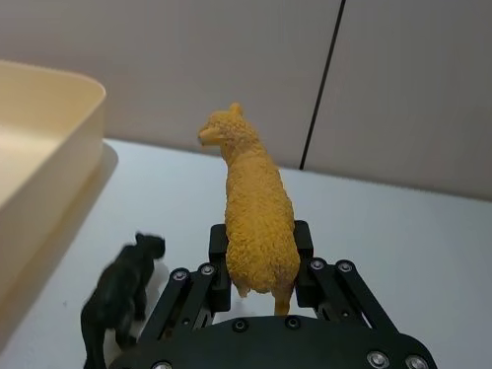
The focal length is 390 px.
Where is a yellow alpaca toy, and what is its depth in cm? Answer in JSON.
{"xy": [253, 199], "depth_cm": 16.1}
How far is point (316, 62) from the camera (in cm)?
38.7
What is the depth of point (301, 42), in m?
0.377
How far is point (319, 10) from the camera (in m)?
0.359
